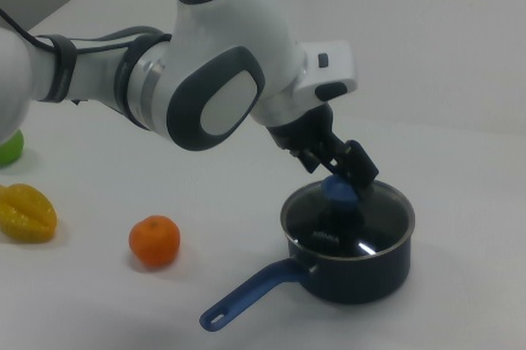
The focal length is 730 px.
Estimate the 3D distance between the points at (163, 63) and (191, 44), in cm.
3.5
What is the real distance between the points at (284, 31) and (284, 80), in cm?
5.0
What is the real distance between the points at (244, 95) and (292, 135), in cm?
12.8
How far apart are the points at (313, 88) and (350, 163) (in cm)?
10.9
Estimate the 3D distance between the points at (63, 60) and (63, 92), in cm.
3.3
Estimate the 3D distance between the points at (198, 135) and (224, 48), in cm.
8.6
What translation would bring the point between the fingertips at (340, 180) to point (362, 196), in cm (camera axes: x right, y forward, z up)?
1.7, -4.5, -1.6
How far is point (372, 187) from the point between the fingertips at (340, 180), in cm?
5.8
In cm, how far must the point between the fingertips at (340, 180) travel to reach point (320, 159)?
8.8
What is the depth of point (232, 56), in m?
0.692
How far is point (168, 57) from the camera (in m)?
0.699
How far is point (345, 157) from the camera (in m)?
0.810
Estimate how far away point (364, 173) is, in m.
0.842
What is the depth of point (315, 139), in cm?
81.6
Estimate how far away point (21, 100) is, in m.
0.578
